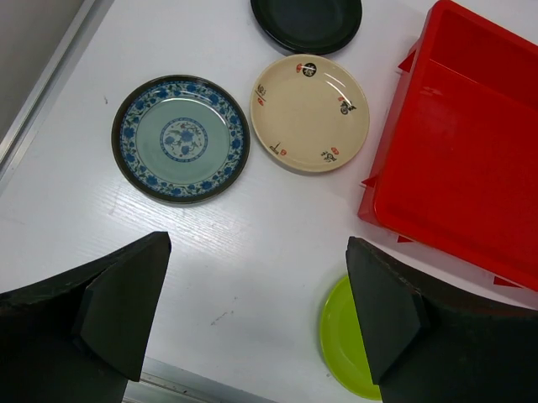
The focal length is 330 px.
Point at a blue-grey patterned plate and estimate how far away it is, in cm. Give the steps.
Pixel: (181, 138)
Endpoints: (112, 139), (249, 139)
Size in pixels = 249 - 112 = 137 px
Real size ≈ 14.9 cm
Distance from the camera = focal length × real size / size in pixels = 330 × 14.9 / 137 = 35.9 cm
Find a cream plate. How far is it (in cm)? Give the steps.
Pixel: (308, 105)
Endpoints: (251, 113), (368, 113)
Size in pixels = 368 - 251 = 117 px
Real size ≈ 15.0 cm
Distance from the camera = focal length × real size / size in pixels = 330 × 15.0 / 117 = 42.3 cm
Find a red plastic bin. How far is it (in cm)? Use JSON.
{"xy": [452, 180], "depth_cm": 43.7}
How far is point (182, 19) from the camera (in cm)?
40.4
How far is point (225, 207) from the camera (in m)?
0.38
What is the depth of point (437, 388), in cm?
7.2
